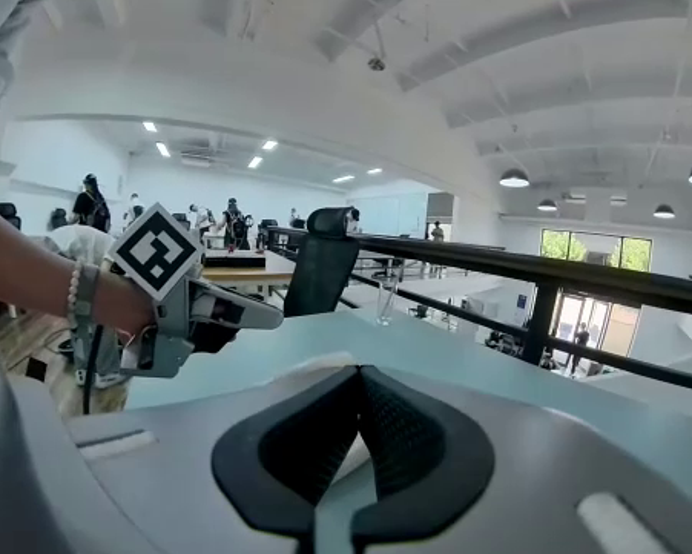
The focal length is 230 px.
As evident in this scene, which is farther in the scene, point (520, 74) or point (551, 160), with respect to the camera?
point (551, 160)

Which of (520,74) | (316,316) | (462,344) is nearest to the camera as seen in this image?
(462,344)

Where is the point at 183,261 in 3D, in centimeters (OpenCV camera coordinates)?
(-14.7, -1.1, 18.5)

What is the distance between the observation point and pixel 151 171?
3.87 m

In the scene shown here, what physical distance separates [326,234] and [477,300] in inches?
267.32

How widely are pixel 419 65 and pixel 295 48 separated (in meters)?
1.83

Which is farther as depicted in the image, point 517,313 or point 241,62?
point 517,313

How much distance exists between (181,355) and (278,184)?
557.6 centimetres

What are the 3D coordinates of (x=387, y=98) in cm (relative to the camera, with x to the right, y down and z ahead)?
(66.4, -294.7, 312.5)

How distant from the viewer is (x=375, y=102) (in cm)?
304.6

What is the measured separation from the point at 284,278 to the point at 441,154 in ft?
13.77

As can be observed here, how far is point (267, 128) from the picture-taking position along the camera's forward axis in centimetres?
244.0

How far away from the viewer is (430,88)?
9.593 ft

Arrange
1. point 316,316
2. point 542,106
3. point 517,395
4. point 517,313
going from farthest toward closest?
point 517,313, point 542,106, point 316,316, point 517,395

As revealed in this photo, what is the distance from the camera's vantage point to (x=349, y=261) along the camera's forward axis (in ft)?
3.19

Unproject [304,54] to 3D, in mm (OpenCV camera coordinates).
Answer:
(-619, -3003, 2293)

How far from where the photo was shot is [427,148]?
3.75m

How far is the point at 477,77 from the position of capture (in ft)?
7.83

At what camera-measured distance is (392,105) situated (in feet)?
10.48

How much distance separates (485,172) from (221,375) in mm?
6319

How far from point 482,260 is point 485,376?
368 mm

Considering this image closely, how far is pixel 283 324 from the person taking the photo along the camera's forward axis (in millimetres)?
692

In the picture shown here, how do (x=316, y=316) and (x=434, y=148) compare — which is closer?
(x=316, y=316)
